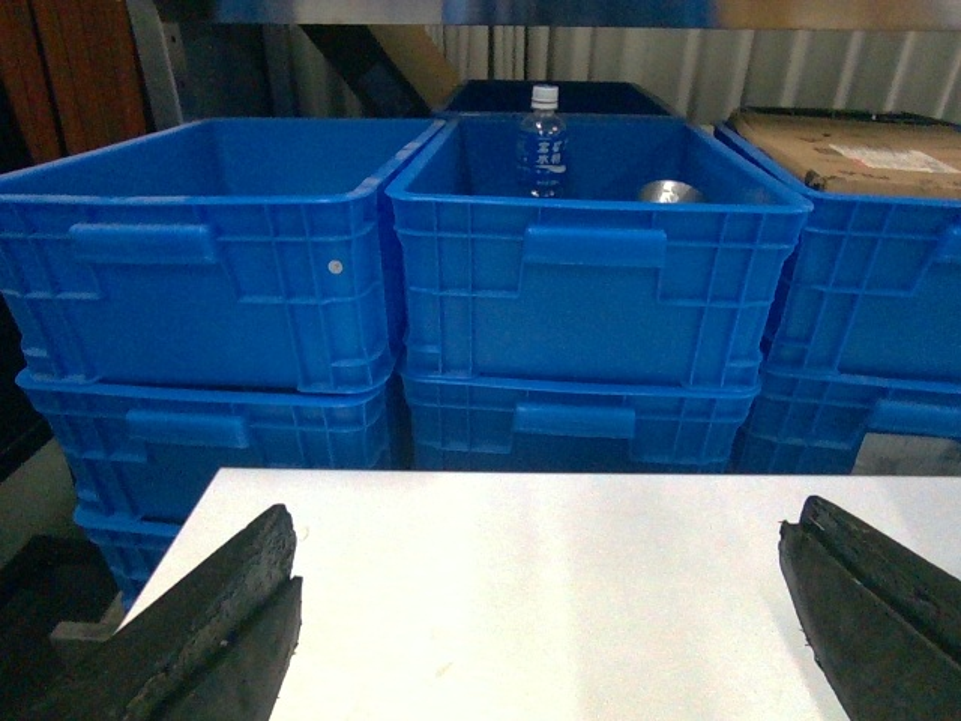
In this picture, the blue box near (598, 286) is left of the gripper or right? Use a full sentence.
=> With respect to the fingers, the blue box near (598, 286) is located on the right.
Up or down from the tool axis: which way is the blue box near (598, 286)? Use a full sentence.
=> To aim directly at the blue box near (598, 286), the end effector must shift, in its own frame, down.
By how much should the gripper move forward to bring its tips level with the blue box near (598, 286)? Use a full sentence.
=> Along the tool axis, the blue box near (598, 286) sits beyond the tool tip by 14.3 in.
